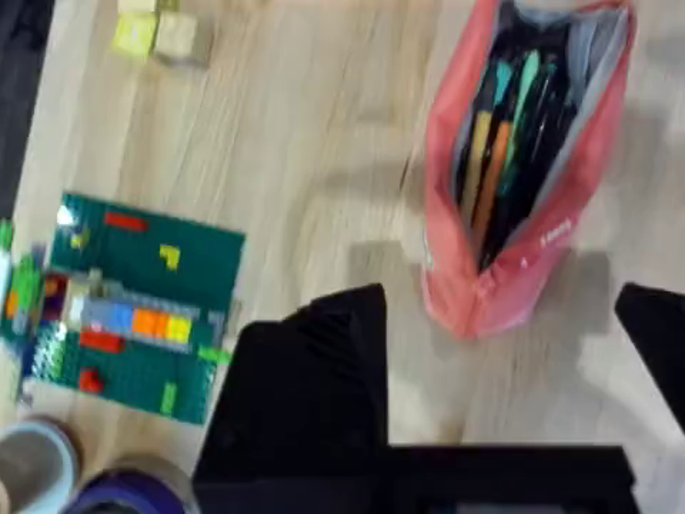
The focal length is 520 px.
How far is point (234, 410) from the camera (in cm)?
13.1
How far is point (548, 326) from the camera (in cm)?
38.4
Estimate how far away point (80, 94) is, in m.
0.429
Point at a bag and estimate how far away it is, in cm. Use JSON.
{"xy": [481, 301], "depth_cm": 30.1}
